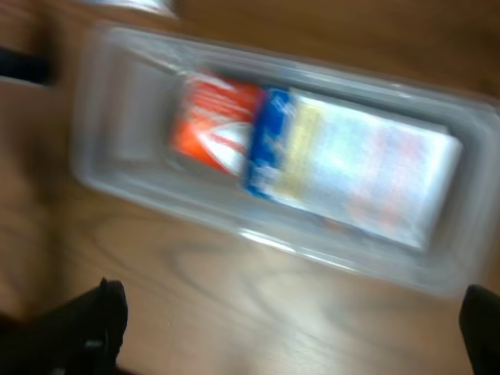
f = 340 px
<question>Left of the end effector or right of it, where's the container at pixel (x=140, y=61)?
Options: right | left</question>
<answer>left</answer>
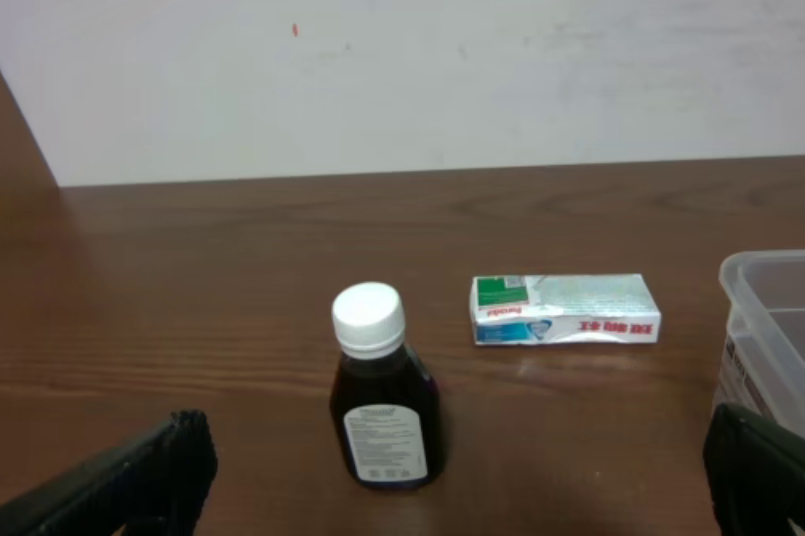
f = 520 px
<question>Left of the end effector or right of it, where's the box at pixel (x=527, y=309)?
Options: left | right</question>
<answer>right</answer>
